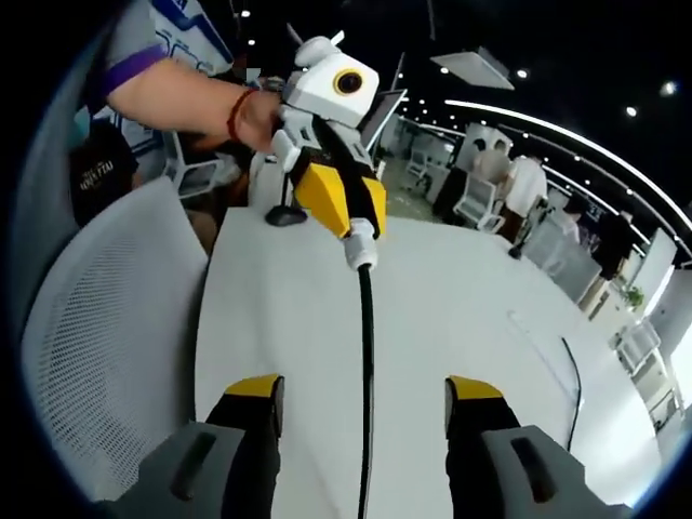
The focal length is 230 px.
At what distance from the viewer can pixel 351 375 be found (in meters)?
0.24

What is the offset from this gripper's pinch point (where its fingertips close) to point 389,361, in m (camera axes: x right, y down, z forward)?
(0.038, 0.055, 0.146)

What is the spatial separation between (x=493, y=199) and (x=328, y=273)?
2.51m

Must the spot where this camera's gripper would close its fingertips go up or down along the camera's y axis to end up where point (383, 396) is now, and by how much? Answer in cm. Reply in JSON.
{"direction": "down", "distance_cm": 8.1}

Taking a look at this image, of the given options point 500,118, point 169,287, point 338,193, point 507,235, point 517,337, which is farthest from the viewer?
point 500,118

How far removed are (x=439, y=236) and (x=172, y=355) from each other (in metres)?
0.73

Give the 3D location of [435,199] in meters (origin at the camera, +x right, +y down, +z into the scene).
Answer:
(1.450, -1.286, 3.928)

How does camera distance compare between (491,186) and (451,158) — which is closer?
(491,186)

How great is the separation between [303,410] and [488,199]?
8.784 ft

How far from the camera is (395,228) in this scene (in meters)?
0.64

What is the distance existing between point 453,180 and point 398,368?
11.121 feet

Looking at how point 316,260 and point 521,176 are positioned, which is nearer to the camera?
point 316,260

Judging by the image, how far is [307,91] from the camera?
0.14 meters

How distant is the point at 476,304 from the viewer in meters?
0.43

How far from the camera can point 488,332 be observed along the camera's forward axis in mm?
365

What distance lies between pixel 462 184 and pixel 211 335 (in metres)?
3.27

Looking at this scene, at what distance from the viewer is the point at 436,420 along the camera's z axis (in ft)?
0.69

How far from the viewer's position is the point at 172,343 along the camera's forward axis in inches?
7.71

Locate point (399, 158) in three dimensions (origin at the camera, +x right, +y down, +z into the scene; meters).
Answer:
(1.012, -2.611, 4.903)

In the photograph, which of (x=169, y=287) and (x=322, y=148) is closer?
(x=322, y=148)

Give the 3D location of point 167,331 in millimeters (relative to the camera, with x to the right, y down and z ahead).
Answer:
(-222, 73, 194)

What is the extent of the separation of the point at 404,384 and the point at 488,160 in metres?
3.18

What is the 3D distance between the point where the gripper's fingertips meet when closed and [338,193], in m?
0.11

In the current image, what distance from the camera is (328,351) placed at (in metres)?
0.26

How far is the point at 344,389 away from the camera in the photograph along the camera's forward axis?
0.23m

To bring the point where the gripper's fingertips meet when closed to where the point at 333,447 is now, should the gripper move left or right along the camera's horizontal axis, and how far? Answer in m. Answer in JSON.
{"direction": "left", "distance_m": 0.026}

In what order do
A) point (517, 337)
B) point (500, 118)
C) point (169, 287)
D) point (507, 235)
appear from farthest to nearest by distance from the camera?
1. point (500, 118)
2. point (507, 235)
3. point (517, 337)
4. point (169, 287)
